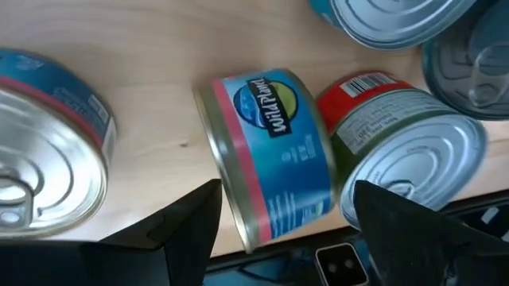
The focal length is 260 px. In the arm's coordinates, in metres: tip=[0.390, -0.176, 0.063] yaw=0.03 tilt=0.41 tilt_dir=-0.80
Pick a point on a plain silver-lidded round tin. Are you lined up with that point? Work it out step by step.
Plain silver-lidded round tin: at (390, 25)
Going straight down, the gripper lands at: (280, 190)
Gap right in the image ≈ 0.067 m
Gap up in the image ≈ 0.054 m
Image right, in the arm's axes = (cos(yaw), sin(yaw)) = (cos(0.03), sin(0.03)) = (1.000, 0.030)
Image up, in the arm's axes = (-sin(yaw), cos(yaw)) = (-0.030, 1.000)
Move = gap right · image right + gap up · image up = 0.067 · (1.000, 0.030) + 0.054 · (-0.030, 1.000) = (0.065, 0.056) m
Target = tip + move = (0.390, -0.176) + (0.065, 0.056) = (0.455, -0.120) m
Length of the move = √(0.065² + 0.056²) = 0.086 m
Lined up (within 0.02 m)? 0.086 ≥ 0.02, so no
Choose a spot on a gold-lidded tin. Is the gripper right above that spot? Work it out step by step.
Gold-lidded tin: at (269, 139)
Going straight down, the gripper lands at: (280, 190)
Gap right in the image ≈ -0.004 m
Gap up in the image ≈ 0.025 m
Image right, in the arm's axes = (cos(yaw), sin(yaw)) = (cos(0.03), sin(0.03)) = (1.000, 0.030)
Image up, in the arm's axes = (-sin(yaw), cos(yaw)) = (-0.030, 1.000)
Move = gap right · image right + gap up · image up = -0.004 · (1.000, 0.030) + 0.025 · (-0.030, 1.000) = (-0.005, 0.025) m
Target = tip + move = (0.390, -0.176) + (-0.005, 0.025) = (0.385, -0.151) m
Length of the move = √((-0.005)² + 0.025²) = 0.025 m
Lined up (within 0.02 m)? 0.025 ≥ 0.02, so no
